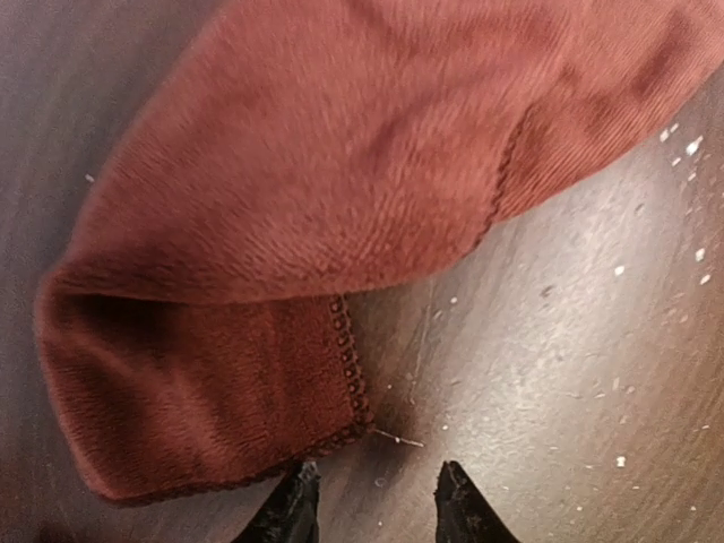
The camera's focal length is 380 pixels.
In this image, the depth of the spot at (677, 97) is roughly 92 mm.
From the lens, the spot at (293, 240) is about 71 mm away.
From the camera's viewpoint, the closer of the spot at (190, 16) and the spot at (302, 275) is the spot at (302, 275).
Looking through the camera, the spot at (267, 41) is about 93 mm away.
The distance between the lens and the spot at (544, 224) is 105 mm.
